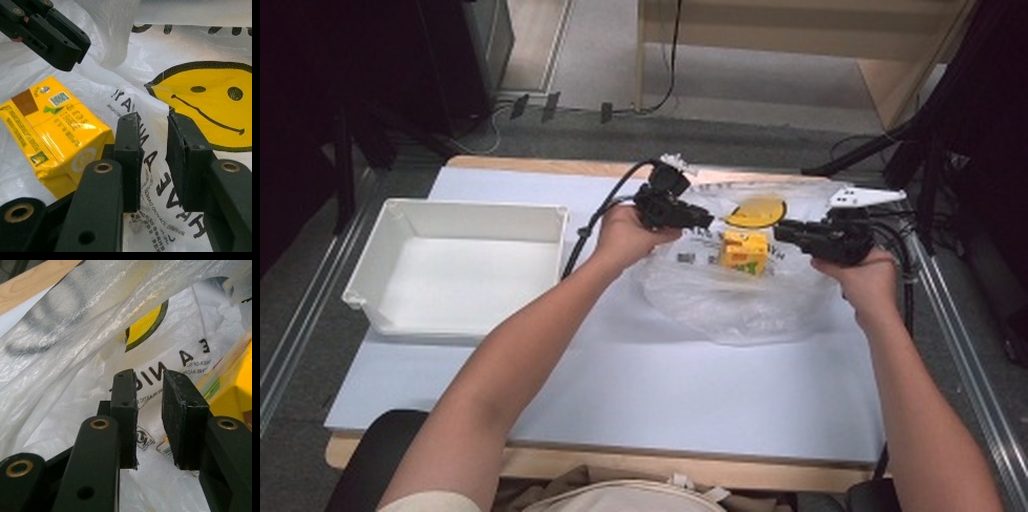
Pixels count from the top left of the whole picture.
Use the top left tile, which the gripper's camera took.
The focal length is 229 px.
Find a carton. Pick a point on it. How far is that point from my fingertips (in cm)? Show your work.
Where the fingertips would meet: pixel (158, 139), depth ≈ 11.2 cm
Carton: pixel (54, 130), depth ≈ 11.1 cm
Ahead = object depth − fingertip depth = 11.1 − 11.2 = -0.1 cm
Right of the fingertips ≈ -5.1 cm
Down from the fingertips ≈ -0.4 cm
Distance = √(ahead² + right² + down²) = √((-0.1)² + (-5.1)² + (-0.4)²) = 5.1 cm
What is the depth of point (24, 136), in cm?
11.1
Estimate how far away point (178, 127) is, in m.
0.088
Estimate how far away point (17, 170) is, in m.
0.228
